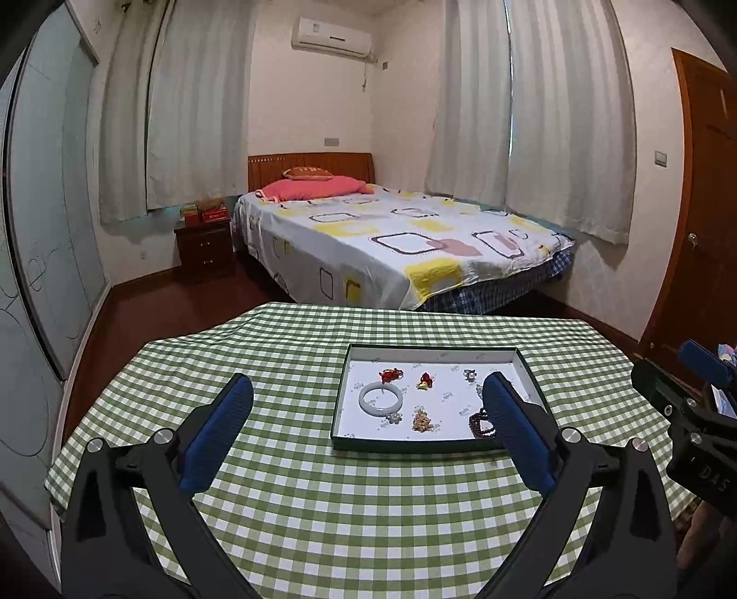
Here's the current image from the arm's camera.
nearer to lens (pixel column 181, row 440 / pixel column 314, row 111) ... pixel column 181, row 440
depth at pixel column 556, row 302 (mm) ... 1679
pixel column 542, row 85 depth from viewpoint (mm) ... 1191
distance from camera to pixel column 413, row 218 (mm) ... 1406
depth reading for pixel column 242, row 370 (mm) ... 482
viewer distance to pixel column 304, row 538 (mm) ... 227
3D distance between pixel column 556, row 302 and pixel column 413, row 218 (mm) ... 1202
